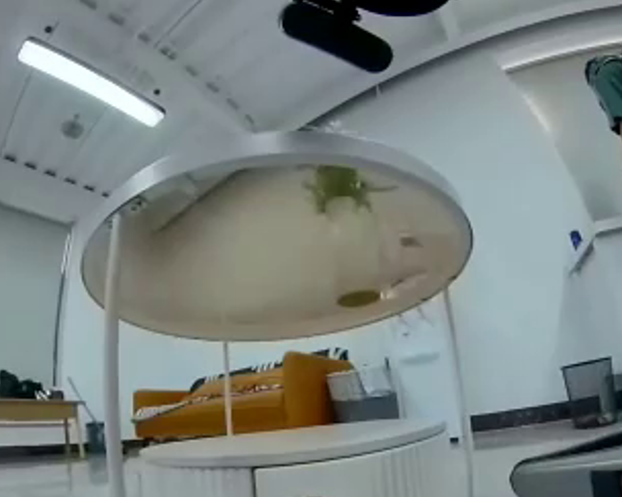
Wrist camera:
From this vantage point, how far off is the orange sofa at pixel (242, 397)?
Answer: Roughly 1.51 m.
Does the spot at pixel (332, 234) sit beyond the 0.19 m mark from the camera? Reply YES or NO.
Answer: YES.
What's the length of the vector from the spot at pixel (465, 185) to the spot at pixel (101, 133)?
Answer: Roughly 3.09 m.
